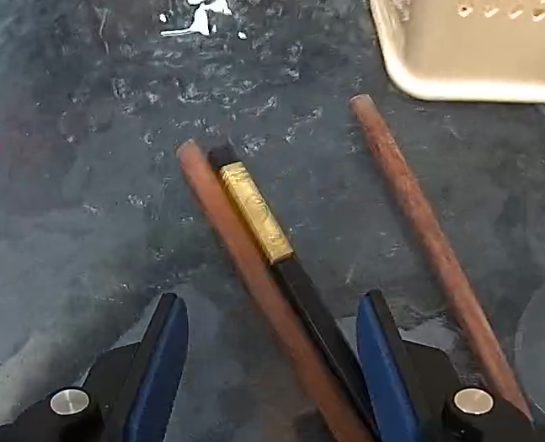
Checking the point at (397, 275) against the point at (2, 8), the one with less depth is the point at (397, 275).
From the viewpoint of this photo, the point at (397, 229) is 15 cm away.
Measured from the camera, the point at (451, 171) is 16 cm away.
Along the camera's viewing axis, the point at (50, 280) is 14 cm out.
